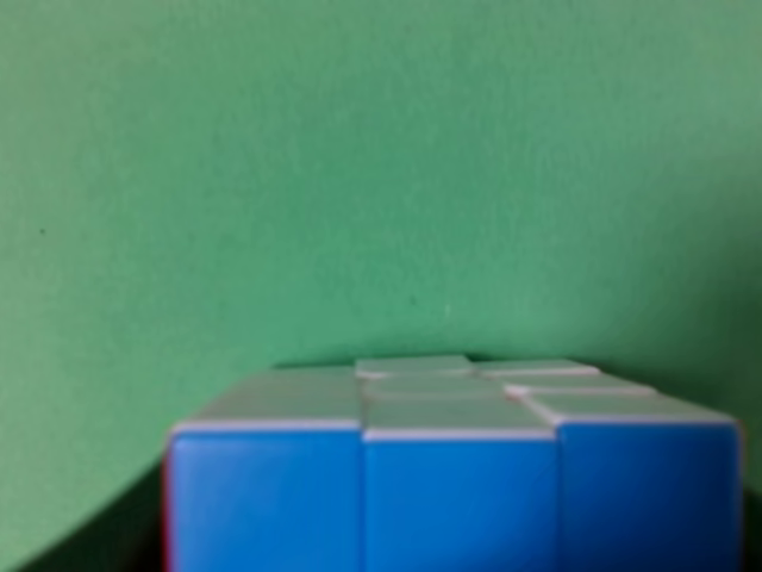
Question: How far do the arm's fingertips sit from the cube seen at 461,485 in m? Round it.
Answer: 0.05 meters

